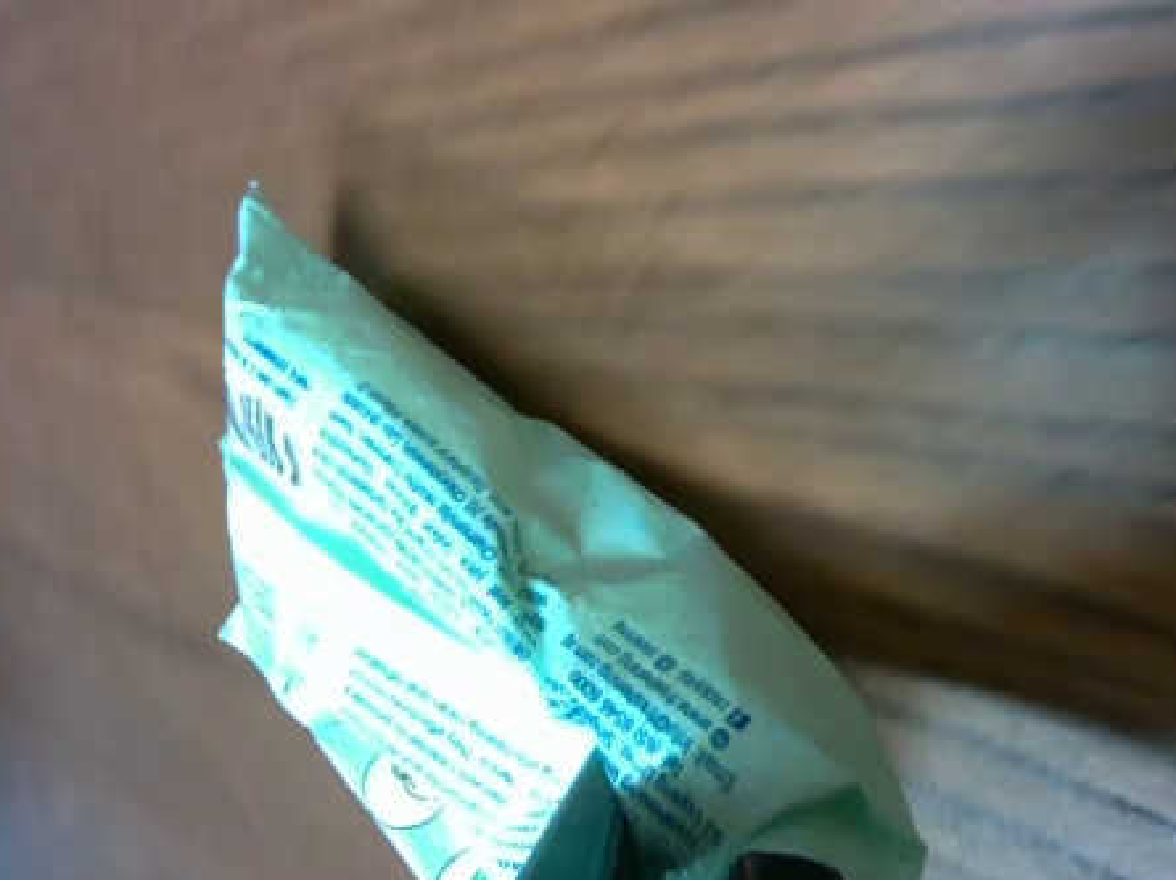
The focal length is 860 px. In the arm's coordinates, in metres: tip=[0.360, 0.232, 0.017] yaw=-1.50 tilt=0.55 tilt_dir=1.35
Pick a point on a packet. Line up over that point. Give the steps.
Packet: at (495, 622)
Spot straight below the gripper: (777, 682)
Gap right in the image ≈ -0.019 m
Gap up in the image ≈ 0.018 m
Image right, in the arm's axes = (cos(yaw), sin(yaw)) = (cos(-1.50), sin(-1.50)) = (0.071, -0.997)
Image up, in the arm's axes = (-sin(yaw), cos(yaw)) = (0.997, 0.071)
Move = gap right * image right + gap up * image up = -0.019 * (0.071, -0.997) + 0.018 * (0.997, 0.071) = (0.017, 0.020) m
New position = tip + move = (0.360, 0.232) + (0.017, 0.020) = (0.377, 0.252) m
Distance to move = sqrt(0.017^2 + 0.020^2) = 0.026 m
Lined up to begin with (within 0.02 m)? 0.026 >= 0.02, so no
